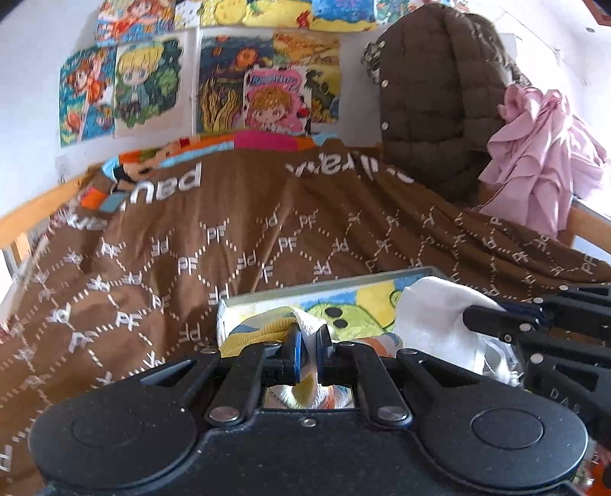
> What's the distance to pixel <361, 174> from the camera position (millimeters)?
600 millimeters
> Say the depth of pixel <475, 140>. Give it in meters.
0.575 meters
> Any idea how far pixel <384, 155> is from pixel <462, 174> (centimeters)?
25.1 centimeters
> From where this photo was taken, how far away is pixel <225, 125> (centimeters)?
88.5 centimeters
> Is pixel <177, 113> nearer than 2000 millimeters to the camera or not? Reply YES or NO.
YES
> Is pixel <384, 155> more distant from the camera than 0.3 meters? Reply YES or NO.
YES
